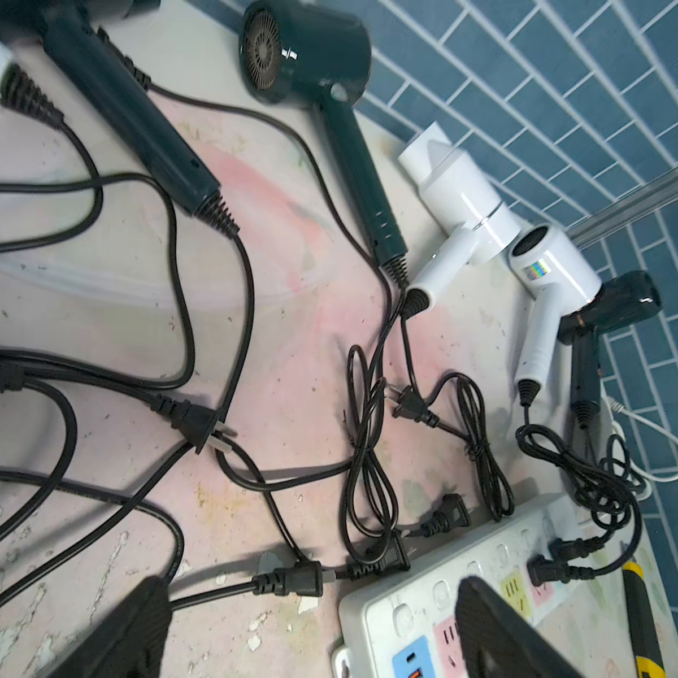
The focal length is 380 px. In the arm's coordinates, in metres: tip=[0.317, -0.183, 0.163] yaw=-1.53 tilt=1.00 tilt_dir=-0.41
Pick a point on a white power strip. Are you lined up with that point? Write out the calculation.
White power strip: at (400, 631)
Going straight down, the gripper lands at: (164, 555)
Offset right in the picture ≈ 0.144 m
Offset up in the picture ≈ -0.044 m
Picture right, in the arm's axes = (cos(yaw), sin(yaw)) = (cos(-1.53), sin(-1.53)) = (0.041, -0.999)
Picture up, in the arm's axes = (-sin(yaw), cos(yaw)) = (0.999, 0.041)
Move = offset right · picture right + offset up · picture up = 0.144 · (0.041, -0.999) + (-0.044) · (0.999, 0.041) = (-0.038, -0.146) m
Goal = tip + move = (0.317, -0.183) + (-0.038, -0.146) = (0.279, -0.329) m
Distance to move = √((-0.038)² + (-0.146)²) = 0.151 m
Lined up (within 0.02 m)? 0.151 ≥ 0.02, so no
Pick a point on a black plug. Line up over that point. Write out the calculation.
Black plug: at (412, 408)
Going straight down, the gripper lands at: (164, 555)
Offset right in the picture ≈ 0.187 m
Offset up in the picture ≈ 0.103 m
Picture right, in the arm's axes = (cos(yaw), sin(yaw)) = (cos(-1.53), sin(-1.53)) = (0.041, -0.999)
Picture up, in the arm's axes = (-sin(yaw), cos(yaw)) = (0.999, 0.041)
Move = offset right · picture right + offset up · picture up = 0.187 · (0.041, -0.999) + 0.103 · (0.999, 0.041) = (0.111, -0.183) m
Goal = tip + move = (0.317, -0.183) + (0.111, -0.183) = (0.428, -0.366) m
Distance to move = √(0.111² + (-0.183)²) = 0.214 m
Lined up to begin with (within 0.02 m)? 0.214 ≥ 0.02, so no
